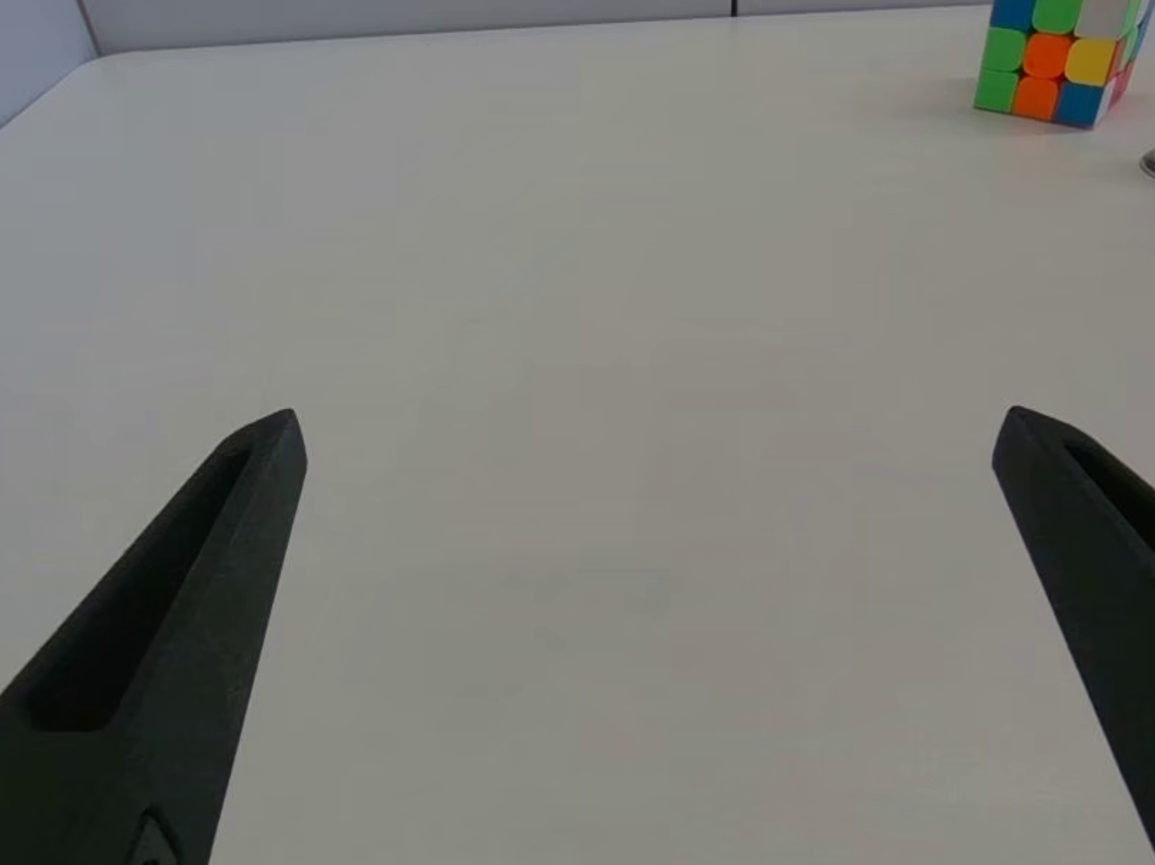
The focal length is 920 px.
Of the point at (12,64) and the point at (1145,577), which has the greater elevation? point at (1145,577)
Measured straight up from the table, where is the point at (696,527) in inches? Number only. 0.0
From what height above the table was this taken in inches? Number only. 6.8
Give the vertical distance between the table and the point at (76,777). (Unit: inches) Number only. 4.4
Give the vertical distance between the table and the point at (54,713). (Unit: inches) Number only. 4.3
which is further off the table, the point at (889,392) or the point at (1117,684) point at (1117,684)
